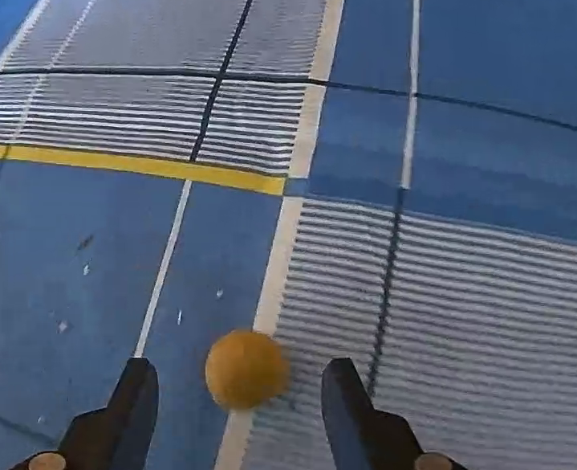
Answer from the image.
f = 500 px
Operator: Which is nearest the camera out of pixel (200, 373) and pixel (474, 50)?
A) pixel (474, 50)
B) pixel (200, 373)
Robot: B
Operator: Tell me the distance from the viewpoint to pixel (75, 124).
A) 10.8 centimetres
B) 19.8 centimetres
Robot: B
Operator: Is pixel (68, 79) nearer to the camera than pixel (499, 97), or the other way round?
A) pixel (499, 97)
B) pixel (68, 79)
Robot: A
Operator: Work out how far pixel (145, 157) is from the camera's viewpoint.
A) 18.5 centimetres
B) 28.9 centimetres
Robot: A
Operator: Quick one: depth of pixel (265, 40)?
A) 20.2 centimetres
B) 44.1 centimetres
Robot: A
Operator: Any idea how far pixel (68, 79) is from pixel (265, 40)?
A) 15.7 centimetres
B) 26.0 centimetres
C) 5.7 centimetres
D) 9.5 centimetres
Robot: D
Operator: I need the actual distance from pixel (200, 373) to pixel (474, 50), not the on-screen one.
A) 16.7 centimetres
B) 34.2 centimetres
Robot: A
